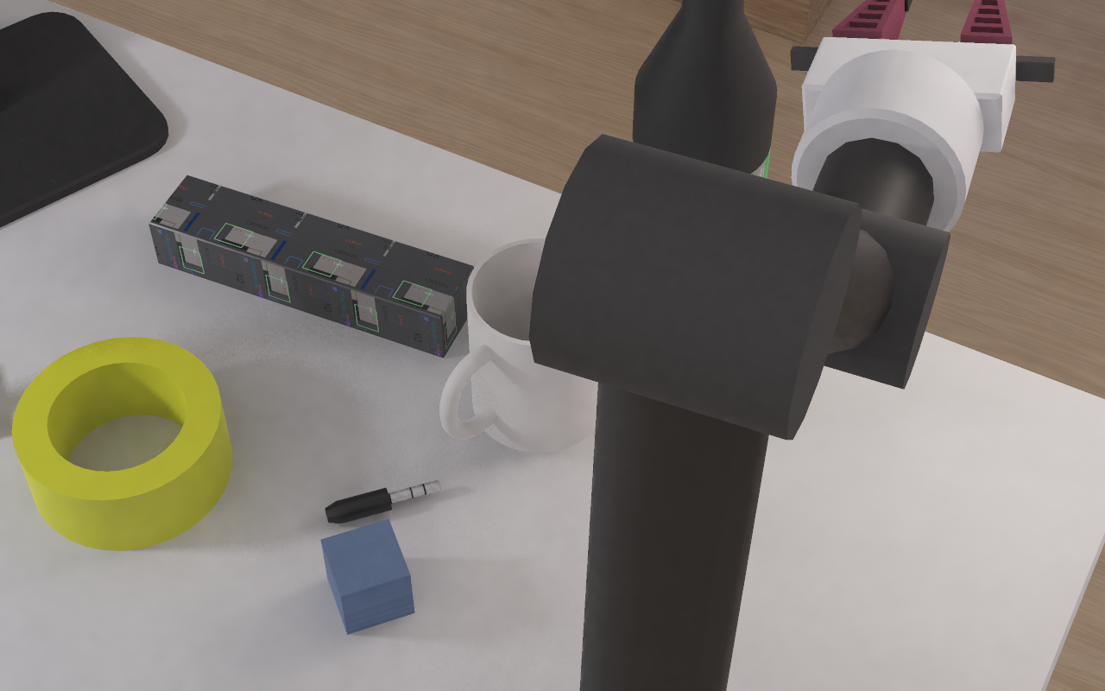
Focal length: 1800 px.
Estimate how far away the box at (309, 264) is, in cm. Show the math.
True span ≈ 5.7 cm
Endpoints: (295, 308), (325, 219)
Span in pixels = sqrt((325 - 295)^2 + (308 - 219)^2) = 94 px
Distance from the camera = focal length * true span / span in pixels = 1800 * 5.7 / 94 = 109.1 cm
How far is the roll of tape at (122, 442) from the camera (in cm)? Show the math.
True span ≈ 12.3 cm
Endpoints: (97, 342), (148, 546)
Span in pixels = sqrt((148 - 97)^2 + (546 - 342)^2) = 210 px
Distance from the camera = focal length * true span / span in pixels = 1800 * 12.3 / 210 = 105.4 cm
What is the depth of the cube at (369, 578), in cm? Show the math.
True span ≈ 5.2 cm
Endpoints: (354, 529), (383, 621)
Span in pixels = sqrt((383 - 354)^2 + (621 - 529)^2) = 96 px
Distance from the camera = focal length * true span / span in pixels = 1800 * 5.2 / 96 = 97.5 cm
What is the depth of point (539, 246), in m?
1.02
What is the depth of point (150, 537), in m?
0.99
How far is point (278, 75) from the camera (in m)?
2.54
